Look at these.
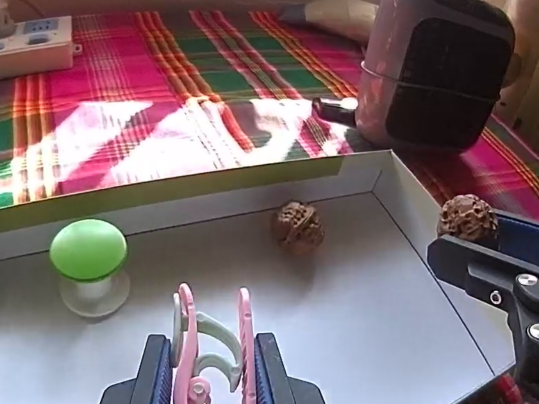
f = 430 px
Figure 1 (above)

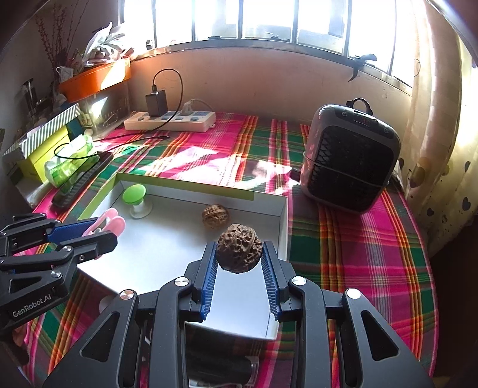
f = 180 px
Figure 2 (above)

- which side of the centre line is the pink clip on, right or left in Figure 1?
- Left.
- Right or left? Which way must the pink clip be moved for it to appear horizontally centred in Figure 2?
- Right.
